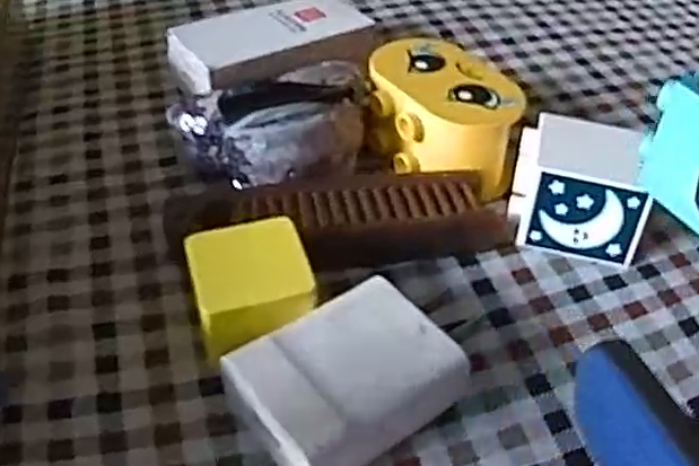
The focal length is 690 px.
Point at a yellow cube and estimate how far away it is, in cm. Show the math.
Position in the image: (253, 277)
Endpoints: (195, 299), (312, 272)
Apparent span = √((312 − 195)² + (299 − 272)²) = 120 px
True span ≈ 3.0 cm
Distance from the camera = focal length × true span / apparent span = 690 × 3.0 / 120 = 17.2 cm
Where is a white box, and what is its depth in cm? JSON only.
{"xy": [360, 374], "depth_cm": 14.8}
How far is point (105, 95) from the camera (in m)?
0.29
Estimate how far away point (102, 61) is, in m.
0.31
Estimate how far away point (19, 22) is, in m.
0.30
